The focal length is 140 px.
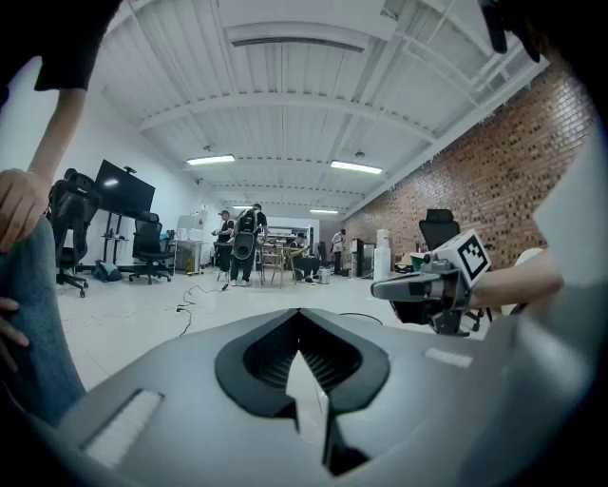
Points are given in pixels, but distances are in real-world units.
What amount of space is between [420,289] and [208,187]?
5888 mm

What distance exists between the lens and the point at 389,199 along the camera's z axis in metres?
3.418

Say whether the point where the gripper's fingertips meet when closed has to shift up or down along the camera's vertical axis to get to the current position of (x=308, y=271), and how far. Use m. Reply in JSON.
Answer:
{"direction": "down", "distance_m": 0.600}

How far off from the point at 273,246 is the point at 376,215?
3375 millimetres

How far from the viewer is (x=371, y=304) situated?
156.3 centimetres

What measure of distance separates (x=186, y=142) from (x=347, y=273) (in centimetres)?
564.9

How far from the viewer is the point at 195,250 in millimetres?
2963

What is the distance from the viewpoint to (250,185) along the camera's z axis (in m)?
4.726

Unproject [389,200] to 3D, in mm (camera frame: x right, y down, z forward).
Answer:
(2429, -1133, 3453)

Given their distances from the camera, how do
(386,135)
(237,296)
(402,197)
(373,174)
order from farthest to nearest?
(373,174), (402,197), (386,135), (237,296)

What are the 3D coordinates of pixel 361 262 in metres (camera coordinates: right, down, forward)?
(1.898, 0.651, 4.175)

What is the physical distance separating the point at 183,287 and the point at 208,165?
321.5 centimetres

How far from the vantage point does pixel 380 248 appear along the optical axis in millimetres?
3163

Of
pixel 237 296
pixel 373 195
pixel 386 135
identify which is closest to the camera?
pixel 237 296

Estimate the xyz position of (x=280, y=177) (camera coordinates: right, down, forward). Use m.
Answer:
(-0.590, -2.014, 4.233)

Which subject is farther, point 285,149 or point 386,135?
point 285,149

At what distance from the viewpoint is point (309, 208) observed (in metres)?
5.657

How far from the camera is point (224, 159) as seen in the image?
2603mm

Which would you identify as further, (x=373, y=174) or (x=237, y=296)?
(x=373, y=174)

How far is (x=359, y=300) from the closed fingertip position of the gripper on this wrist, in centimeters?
198.6

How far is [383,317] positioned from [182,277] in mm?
3378

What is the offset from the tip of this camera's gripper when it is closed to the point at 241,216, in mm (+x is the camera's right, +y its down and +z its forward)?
(-950, -469, 2115)

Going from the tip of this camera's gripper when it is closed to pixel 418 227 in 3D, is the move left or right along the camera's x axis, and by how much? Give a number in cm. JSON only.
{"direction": "right", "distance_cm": 241.5}

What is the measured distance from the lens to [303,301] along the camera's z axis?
169.4 cm

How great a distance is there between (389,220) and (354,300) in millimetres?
2673

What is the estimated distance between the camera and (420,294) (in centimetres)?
16.4

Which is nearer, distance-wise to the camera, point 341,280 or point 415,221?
point 415,221
